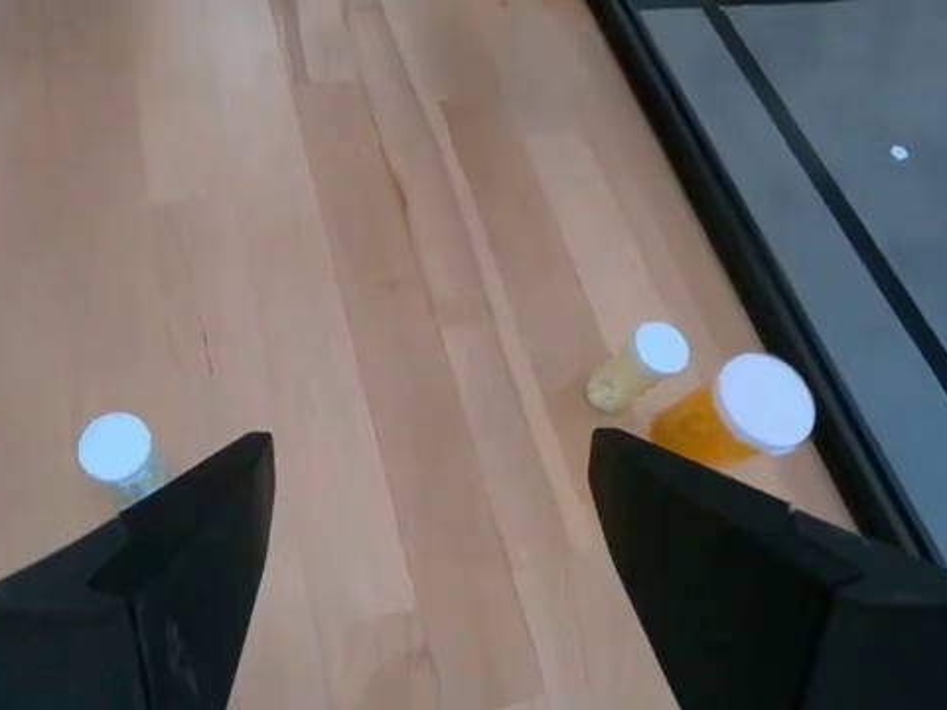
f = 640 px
grip width for the small bottle at 654,355: 2.3 centimetres
sensor-to-small bottle at 654,355 distance: 29.3 centimetres
